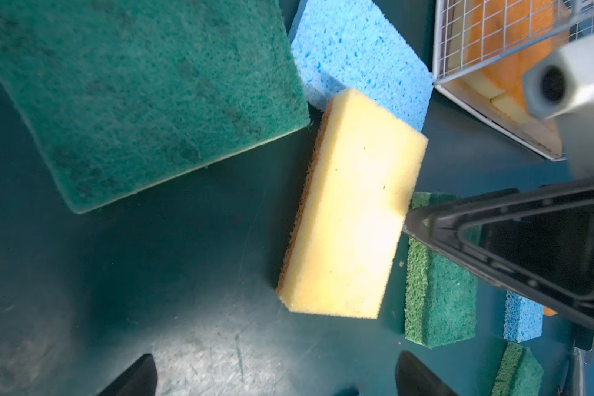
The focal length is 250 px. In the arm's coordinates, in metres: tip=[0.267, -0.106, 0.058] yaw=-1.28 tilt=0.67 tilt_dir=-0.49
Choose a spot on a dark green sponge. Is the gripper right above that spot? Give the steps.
Dark green sponge: at (516, 386)
Spot straight below the gripper: (235, 308)
Error right in the image ≈ 0.318 m
Error up in the image ≈ -0.136 m
Image right, in the arm's axes = (cos(yaw), sin(yaw)) = (cos(-1.28), sin(-1.28)) = (0.287, -0.958)
Image up, in the arm's axes = (-sin(yaw), cos(yaw)) = (0.958, 0.287)
Move = error right · image right + error up · image up = 0.318 · (0.287, -0.958) + (-0.136) · (0.958, 0.287) = (-0.039, -0.344) m
New position = tip + move = (0.267, -0.106) + (-0.039, -0.344) = (0.228, -0.450) m
Distance to move = √((-0.039)² + (-0.344)²) = 0.346 m
Lined up (within 0.02 m)? 0.346 ≥ 0.02, so no
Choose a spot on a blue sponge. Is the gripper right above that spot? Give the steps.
Blue sponge: at (348, 48)
Spot straight below the gripper: (235, 308)
Error right in the image ≈ 0.064 m
Error up in the image ≈ 0.140 m
Image right, in the arm's axes = (cos(yaw), sin(yaw)) = (cos(-1.28), sin(-1.28)) = (0.287, -0.958)
Image up, in the arm's axes = (-sin(yaw), cos(yaw)) = (0.958, 0.287)
Move = error right · image right + error up · image up = 0.064 · (0.287, -0.958) + 0.140 · (0.958, 0.287) = (0.152, -0.021) m
New position = tip + move = (0.267, -0.106) + (0.152, -0.021) = (0.419, -0.127) m
Distance to move = √(0.152² + (-0.021)²) = 0.153 m
Lined up (within 0.02 m)? 0.153 ≥ 0.02, so no
